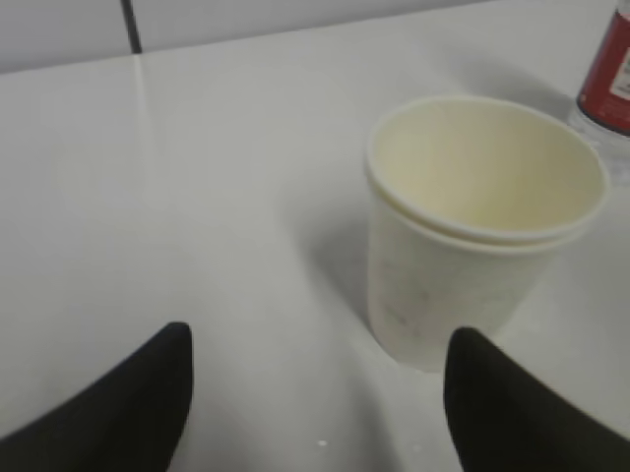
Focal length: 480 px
Question: If you swept your eyes up from the bottom edge of the picture, which of the cup or the bottle seen at (600, 113) would you come to first?
A) the cup
B) the bottle
Answer: A

Question: If the arm picks up the bottle seen at (600, 113) and sets it down on the cup, is its sideways motion in the image leftward?
A) yes
B) no
Answer: A

Question: If a plate must go to the left of both the cup and the bottle seen at (600, 113) in the image, which one must it go beside, the bottle seen at (600, 113) or the cup?
A) the bottle
B) the cup
Answer: B

